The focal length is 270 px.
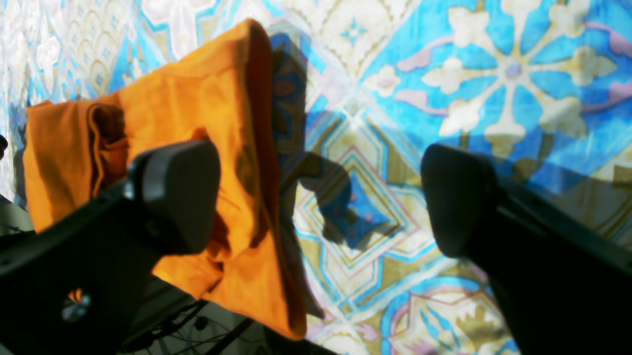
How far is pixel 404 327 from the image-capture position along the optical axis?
0.447 ft

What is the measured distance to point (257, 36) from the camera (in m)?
0.128

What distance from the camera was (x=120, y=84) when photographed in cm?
21.6

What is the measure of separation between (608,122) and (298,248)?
0.141m

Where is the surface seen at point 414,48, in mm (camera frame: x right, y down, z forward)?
(40, -52, 109)

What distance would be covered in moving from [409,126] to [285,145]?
66mm

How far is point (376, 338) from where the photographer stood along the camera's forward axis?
146mm

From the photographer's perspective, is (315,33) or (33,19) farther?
(33,19)

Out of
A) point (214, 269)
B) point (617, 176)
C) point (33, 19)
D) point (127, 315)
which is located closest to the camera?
point (127, 315)

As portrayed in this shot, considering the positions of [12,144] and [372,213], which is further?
[12,144]

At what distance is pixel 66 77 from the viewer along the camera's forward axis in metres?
0.259

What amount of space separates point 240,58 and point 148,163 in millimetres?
78

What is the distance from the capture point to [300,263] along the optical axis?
16.0 cm

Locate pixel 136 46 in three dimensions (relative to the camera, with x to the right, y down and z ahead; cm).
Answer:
(-13.1, -9.6, 19.6)

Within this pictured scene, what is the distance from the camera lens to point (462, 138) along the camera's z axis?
10.7 centimetres

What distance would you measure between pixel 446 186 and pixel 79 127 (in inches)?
10.33

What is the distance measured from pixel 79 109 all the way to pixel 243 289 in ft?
0.626

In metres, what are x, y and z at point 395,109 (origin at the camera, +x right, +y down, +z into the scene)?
(0.034, -0.030, 0.117)

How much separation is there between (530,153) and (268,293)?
13.7 centimetres

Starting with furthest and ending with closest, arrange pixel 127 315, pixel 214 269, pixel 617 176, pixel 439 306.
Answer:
pixel 214 269 > pixel 439 306 > pixel 617 176 > pixel 127 315

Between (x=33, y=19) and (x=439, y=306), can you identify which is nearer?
(x=439, y=306)

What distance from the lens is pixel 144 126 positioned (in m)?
0.189

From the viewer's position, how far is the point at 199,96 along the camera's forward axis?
0.480ft
